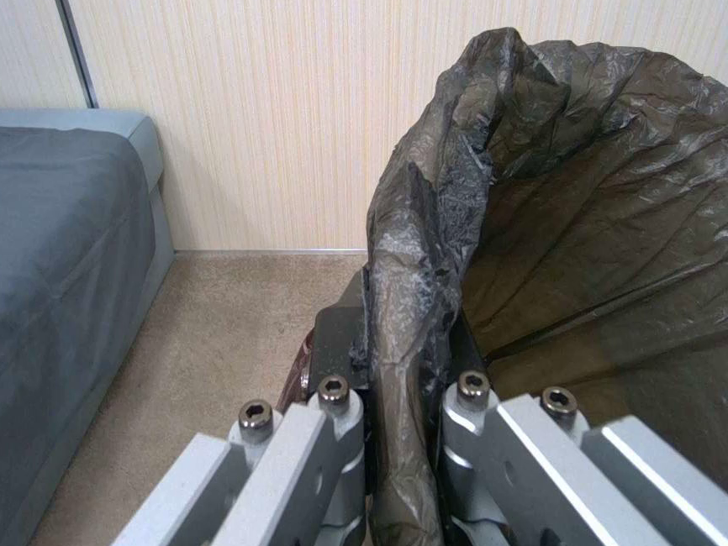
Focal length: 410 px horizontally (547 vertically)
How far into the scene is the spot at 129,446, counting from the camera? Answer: About 692mm from the camera.
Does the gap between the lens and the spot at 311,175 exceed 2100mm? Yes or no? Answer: no
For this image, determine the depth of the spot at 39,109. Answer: The camera is 805mm from the spot at 39,109.
